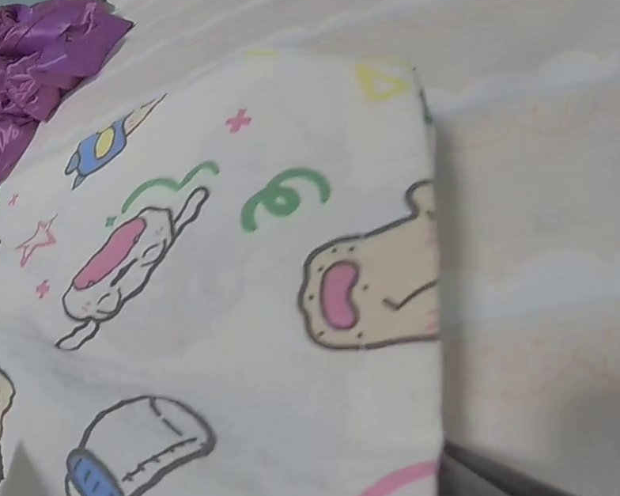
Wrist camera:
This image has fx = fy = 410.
Along the optical axis, what's the offset from pixel [470, 281] to pixel [512, 2]? No need to be exact. Tell me briefly. Answer: About 2 inches further away.
What's the distance to pixel [494, 337] from the camera position? No need to be exact. Tell me briefly. Answer: Looks like 4 inches.
Estimate the camera's range to pixel [440, 112]. No need to be exact. Tell me briefly. Answer: The depth is 6 inches.
Straight-line distance, pixel [16, 108] to pixel [494, 337]? No need to be exact. Tell me briefly. Answer: 16 inches
How far back is pixel [16, 108] relative to pixel [544, 277], as seen by the camera? No need to be exact. Tell me briefly. Answer: It's 8 inches deeper.
Checking: how far is pixel [160, 77] from my camera right now? No need to be exact. Tell me briefly. Answer: Somewhere near 10 inches.
